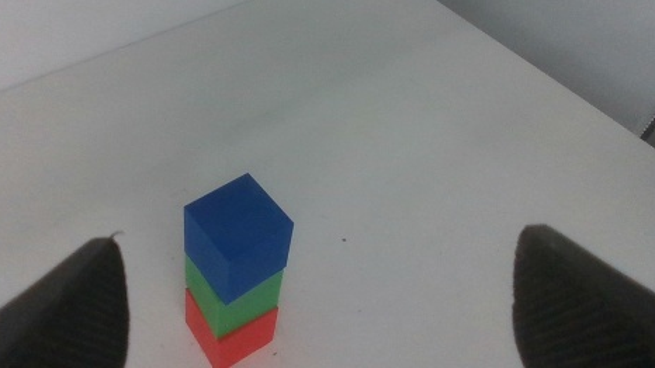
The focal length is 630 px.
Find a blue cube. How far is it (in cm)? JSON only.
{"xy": [238, 226], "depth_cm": 39.1}
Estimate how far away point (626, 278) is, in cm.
9.4
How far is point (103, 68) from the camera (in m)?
0.701
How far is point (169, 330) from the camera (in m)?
0.496
